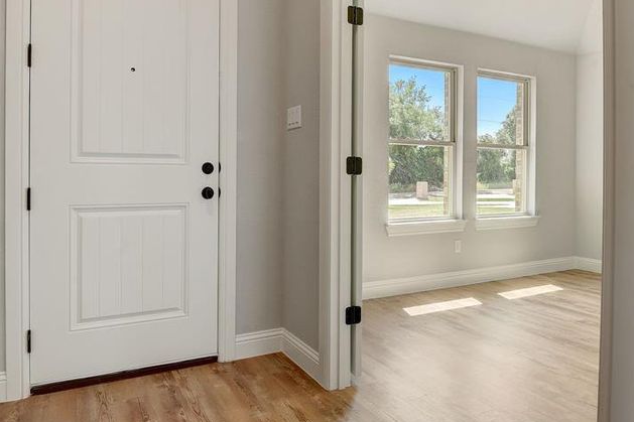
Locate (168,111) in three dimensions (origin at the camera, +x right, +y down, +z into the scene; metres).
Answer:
(-0.74, -0.50, 2.17)

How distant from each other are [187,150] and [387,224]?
214 centimetres

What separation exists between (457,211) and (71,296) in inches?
135

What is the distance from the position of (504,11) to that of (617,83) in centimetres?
364

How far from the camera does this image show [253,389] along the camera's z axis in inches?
82.5

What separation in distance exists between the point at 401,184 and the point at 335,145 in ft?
7.05

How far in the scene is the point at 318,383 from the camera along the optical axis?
2.17 m

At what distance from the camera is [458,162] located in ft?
14.2

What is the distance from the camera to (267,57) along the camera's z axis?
242 centimetres

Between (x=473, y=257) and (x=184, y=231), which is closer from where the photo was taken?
(x=184, y=231)

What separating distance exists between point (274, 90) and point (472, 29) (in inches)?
106

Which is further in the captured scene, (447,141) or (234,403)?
(447,141)

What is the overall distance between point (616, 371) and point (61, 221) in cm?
208

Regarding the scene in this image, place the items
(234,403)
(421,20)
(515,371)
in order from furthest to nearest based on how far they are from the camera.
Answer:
(421,20) > (515,371) > (234,403)

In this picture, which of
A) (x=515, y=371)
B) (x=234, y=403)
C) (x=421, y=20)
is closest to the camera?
(x=234, y=403)

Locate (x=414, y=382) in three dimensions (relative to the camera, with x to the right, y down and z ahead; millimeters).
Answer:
(465, 822, 2252)

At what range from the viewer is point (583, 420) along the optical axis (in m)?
1.95

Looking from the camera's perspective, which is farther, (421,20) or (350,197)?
(421,20)

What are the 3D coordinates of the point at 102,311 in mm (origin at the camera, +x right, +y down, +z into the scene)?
(-1026, 477, 2110)

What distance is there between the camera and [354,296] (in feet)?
7.07

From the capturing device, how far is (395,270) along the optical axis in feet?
13.1

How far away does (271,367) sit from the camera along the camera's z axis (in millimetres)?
2348

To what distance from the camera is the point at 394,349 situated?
2.68 metres
